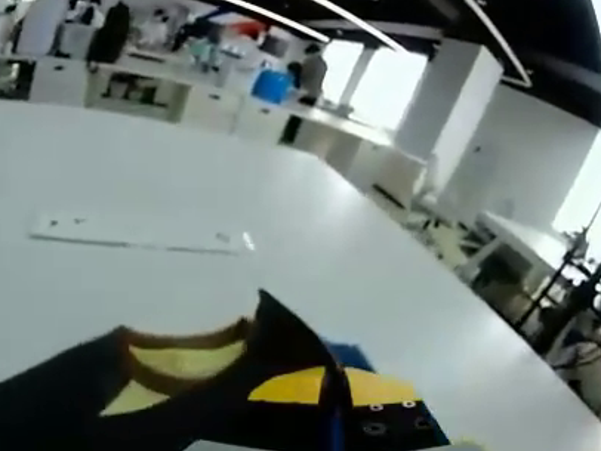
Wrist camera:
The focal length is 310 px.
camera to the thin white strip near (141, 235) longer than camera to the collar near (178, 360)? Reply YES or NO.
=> YES
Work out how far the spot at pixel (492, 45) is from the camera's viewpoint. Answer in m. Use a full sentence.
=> The range from the camera to the spot at pixel (492, 45) is 3.237 metres.
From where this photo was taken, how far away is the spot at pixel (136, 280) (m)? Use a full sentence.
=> Along the camera's viewing axis, the spot at pixel (136, 280) is 0.291 metres out.
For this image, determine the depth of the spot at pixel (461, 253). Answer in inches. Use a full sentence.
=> The camera is separated from the spot at pixel (461, 253) by 91.2 inches.
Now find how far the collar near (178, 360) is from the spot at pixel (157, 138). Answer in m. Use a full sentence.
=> The distance separating the spot at pixel (157, 138) and the collar near (178, 360) is roughly 0.613 metres.
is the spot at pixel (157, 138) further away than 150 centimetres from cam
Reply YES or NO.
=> NO
